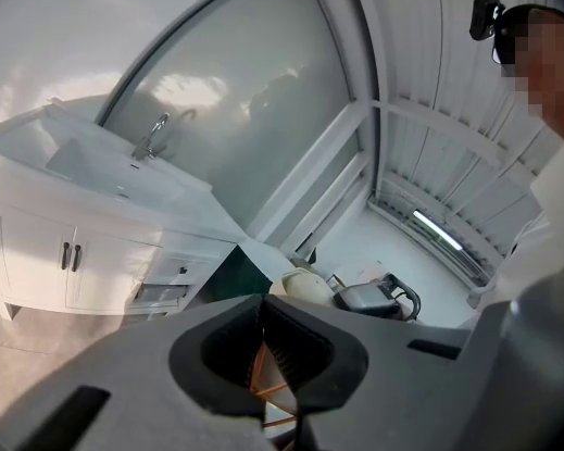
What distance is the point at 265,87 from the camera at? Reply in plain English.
The camera is separated from the point at 265,87 by 0.95 m.
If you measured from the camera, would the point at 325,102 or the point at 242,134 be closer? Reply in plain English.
Comparing the point at 325,102 and the point at 242,134, the smaller distance from the camera belongs to the point at 242,134.
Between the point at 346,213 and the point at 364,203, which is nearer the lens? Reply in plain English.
Of the two, the point at 364,203 and the point at 346,213, the one nearest the camera is the point at 346,213.
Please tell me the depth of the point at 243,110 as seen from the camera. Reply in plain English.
From the viewpoint of this photo, the point at 243,110 is 0.97 m away.
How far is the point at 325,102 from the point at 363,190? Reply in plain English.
A straight line from the point at 325,102 to the point at 363,190 would be 2.35 m long.
